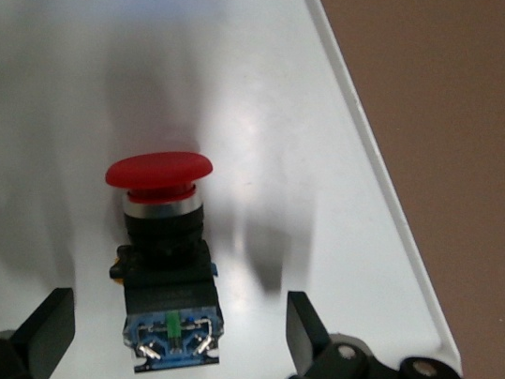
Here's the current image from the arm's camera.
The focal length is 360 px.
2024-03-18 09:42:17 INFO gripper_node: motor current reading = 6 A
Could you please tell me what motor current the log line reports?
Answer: The log line reports a motor current of 6 A.
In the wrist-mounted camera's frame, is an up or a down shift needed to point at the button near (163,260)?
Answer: Looks like up.
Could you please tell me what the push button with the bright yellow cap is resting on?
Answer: The button's cap is actually red, and it is resting on a white surface.
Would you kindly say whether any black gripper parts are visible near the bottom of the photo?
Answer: Yes, black gripper parts are visible near the bottom of the photo.
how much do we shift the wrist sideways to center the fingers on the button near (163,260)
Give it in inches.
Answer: 0.2 inches to the left to line up with the button near (163,260).
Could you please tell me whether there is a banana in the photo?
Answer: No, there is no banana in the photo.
